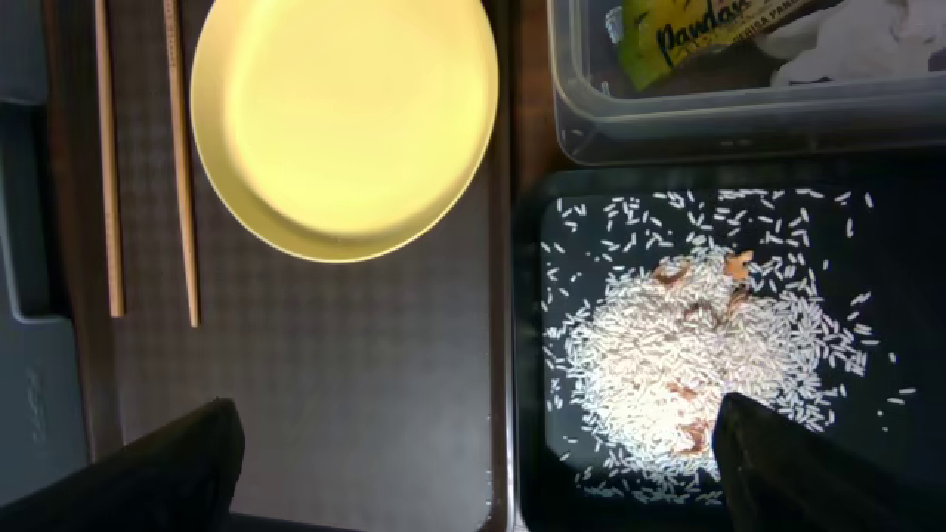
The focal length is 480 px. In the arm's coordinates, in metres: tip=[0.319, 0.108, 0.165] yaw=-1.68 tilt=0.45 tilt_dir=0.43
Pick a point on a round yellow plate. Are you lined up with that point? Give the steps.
Round yellow plate: at (346, 86)
Where the gripper would land: (545, 312)
Gap right in the picture ≈ -0.118 m
Gap up in the picture ≈ 0.129 m
Picture right, in the arm's axes = (cos(yaw), sin(yaw)) = (cos(-1.68), sin(-1.68)) = (-0.109, -0.994)
Picture up, in the arm's axes = (-sin(yaw), cos(yaw)) = (0.994, -0.109)
Move = gap right × picture right + gap up × picture up = -0.118 × (-0.109, -0.994) + 0.129 × (0.994, -0.109) = (0.141, 0.103) m
Goal = tip + move = (0.319, 0.108) + (0.141, 0.103) = (0.460, 0.211) m
Distance to move = √(0.141² + 0.103²) = 0.175 m
Lined up (within 0.02 m)? 0.175 ≥ 0.02, so no
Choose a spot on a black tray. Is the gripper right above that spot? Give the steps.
Black tray: at (884, 260)
Where the gripper would land: (545, 312)
Gap right in the picture ≈ 0.159 m
Gap up in the picture ≈ 0.031 m
Picture right, in the arm's axes = (cos(yaw), sin(yaw)) = (cos(-1.68), sin(-1.68)) = (-0.109, -0.994)
Picture up, in the arm's axes = (-sin(yaw), cos(yaw)) = (0.994, -0.109)
Move = gap right × picture right + gap up × picture up = 0.159 × (-0.109, -0.994) + 0.031 × (0.994, -0.109) = (0.013, -0.161) m
Goal = tip + move = (0.319, 0.108) + (0.013, -0.161) = (0.332, -0.053) m
Distance to move = √(0.013² + (-0.161)²) = 0.162 m
Lined up (within 0.02 m)? 0.162 ≥ 0.02, so no
